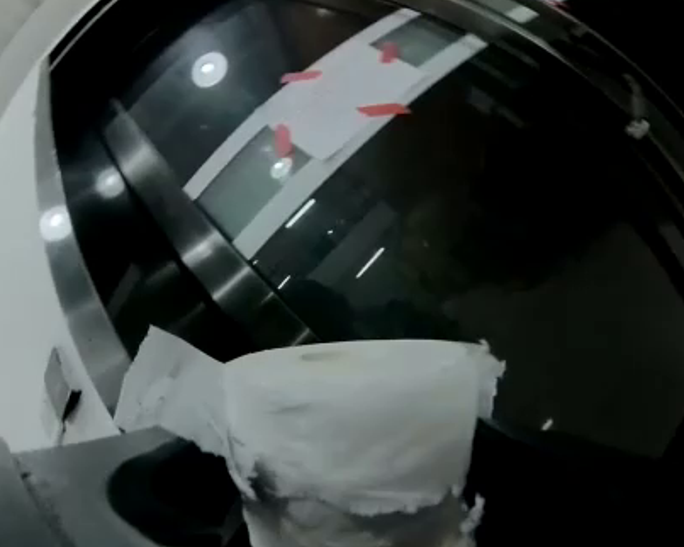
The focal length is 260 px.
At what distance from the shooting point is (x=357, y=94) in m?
0.463

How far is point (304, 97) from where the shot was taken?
483 millimetres

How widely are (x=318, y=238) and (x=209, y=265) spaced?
204 mm

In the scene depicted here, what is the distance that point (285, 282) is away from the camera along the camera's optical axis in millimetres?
415

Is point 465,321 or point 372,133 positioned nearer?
point 465,321

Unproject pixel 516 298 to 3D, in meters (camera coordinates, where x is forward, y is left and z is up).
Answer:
(0.345, -0.268, -0.035)

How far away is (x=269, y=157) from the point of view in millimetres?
469

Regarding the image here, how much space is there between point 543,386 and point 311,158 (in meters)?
0.552

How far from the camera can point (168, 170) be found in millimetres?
506

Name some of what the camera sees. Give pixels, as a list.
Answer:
- roll [358, 488]

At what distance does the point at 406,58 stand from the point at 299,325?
59.0cm

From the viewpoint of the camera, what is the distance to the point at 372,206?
414mm

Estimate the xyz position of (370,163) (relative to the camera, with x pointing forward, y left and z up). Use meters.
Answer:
(0.429, -0.049, 0.191)

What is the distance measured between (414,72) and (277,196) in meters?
0.386

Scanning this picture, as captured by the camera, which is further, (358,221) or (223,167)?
(223,167)

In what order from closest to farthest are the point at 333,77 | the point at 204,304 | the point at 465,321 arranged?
the point at 465,321 < the point at 204,304 < the point at 333,77

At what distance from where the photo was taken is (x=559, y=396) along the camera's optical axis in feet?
0.997

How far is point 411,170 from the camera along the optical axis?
41.3 cm
